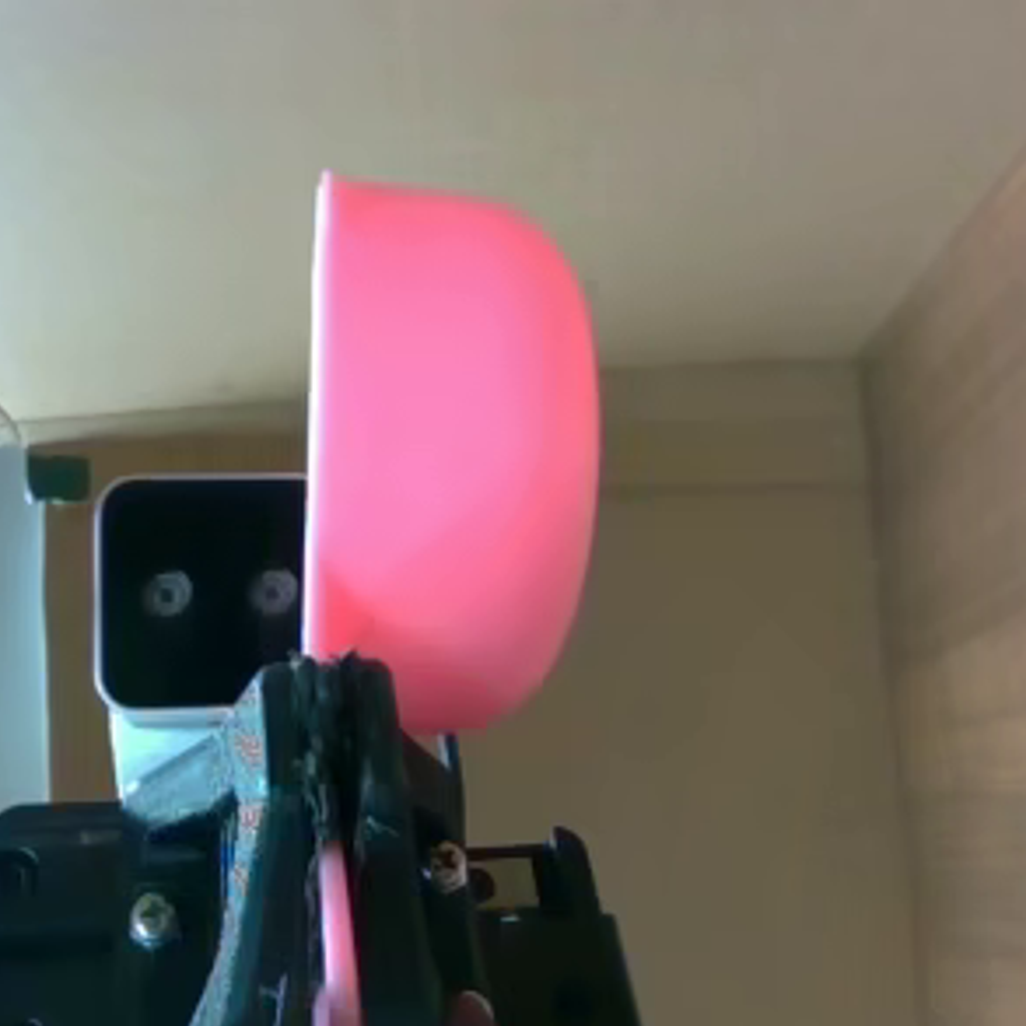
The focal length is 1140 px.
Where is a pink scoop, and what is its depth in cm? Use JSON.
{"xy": [456, 397], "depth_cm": 12.2}
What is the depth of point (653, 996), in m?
0.904
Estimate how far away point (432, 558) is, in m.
0.118
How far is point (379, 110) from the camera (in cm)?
60.0
